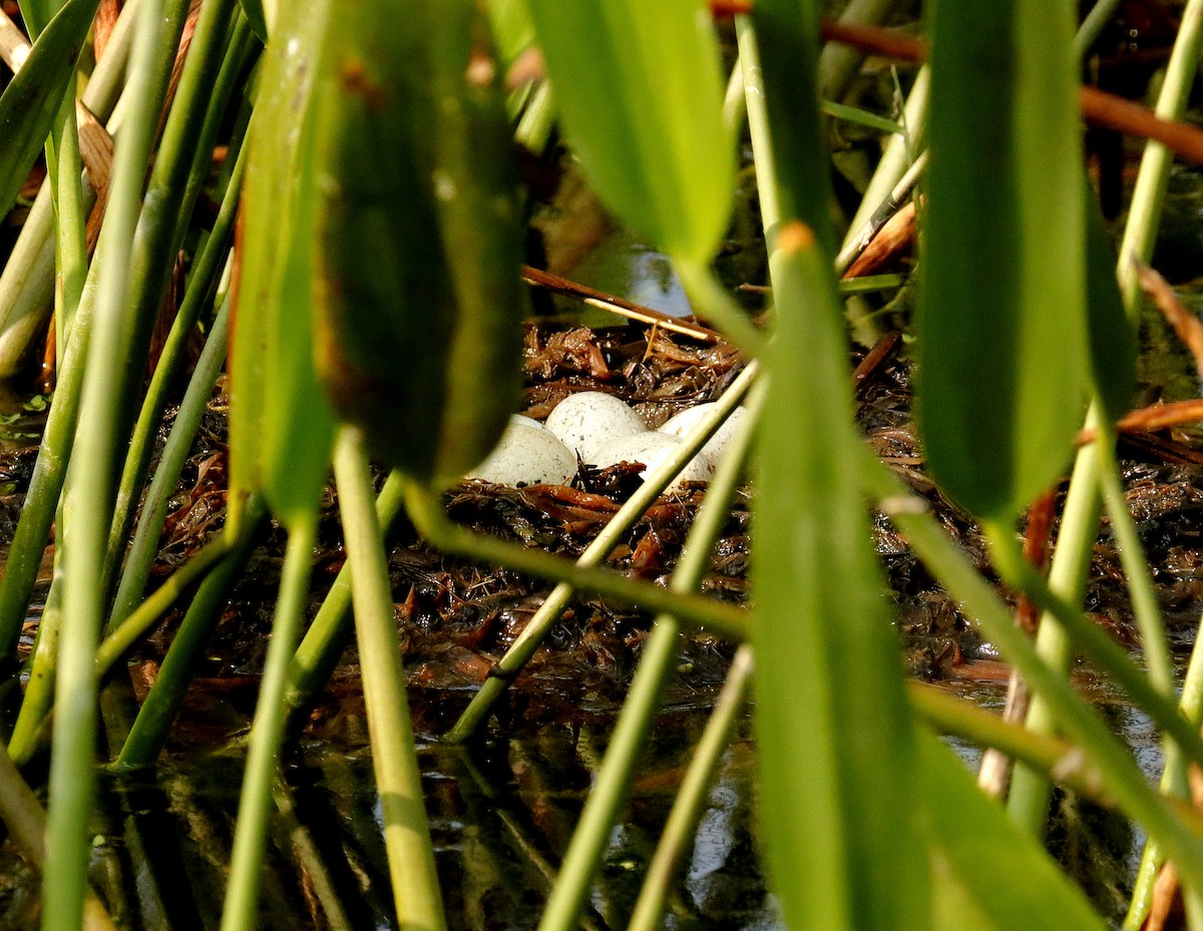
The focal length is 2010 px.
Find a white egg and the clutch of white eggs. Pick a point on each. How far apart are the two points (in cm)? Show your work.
White egg: pixel (654, 456), depth: about 78.0 cm
Clutch of white eggs: pixel (599, 442), depth: about 81.7 cm
Gap across the image: about 2.2 cm
Depth gap = 81.7 - 78.0 = 3.7 cm
Straight-line distance = sqrt(gap across the image^2 + depth gap^2) = sqrt(2.2^2 + 3.7^2) = 4.3 cm
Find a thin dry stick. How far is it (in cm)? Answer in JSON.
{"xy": [616, 306], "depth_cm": 93.3}
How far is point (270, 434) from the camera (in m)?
0.394
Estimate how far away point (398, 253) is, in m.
0.377
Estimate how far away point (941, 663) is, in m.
0.691
